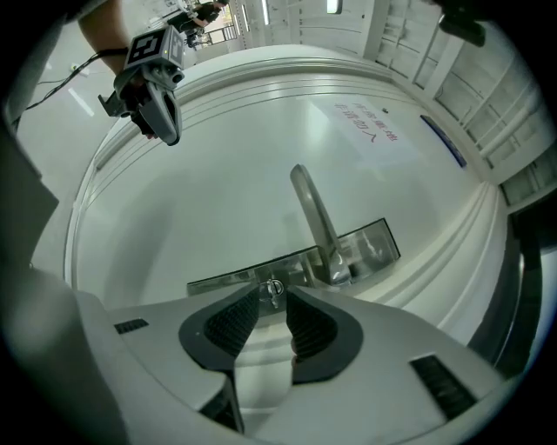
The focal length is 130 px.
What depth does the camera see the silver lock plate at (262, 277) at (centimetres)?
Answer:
17.2
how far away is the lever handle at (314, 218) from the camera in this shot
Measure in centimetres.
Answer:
13.0
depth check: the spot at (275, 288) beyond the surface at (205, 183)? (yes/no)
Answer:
no
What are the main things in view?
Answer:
White door, metal handle and plate, paper sign, two grippers
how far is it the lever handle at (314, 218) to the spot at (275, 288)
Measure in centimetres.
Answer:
10.7
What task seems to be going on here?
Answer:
The gripper seems to be working at the lock of a door.
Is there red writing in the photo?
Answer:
Yes, there is
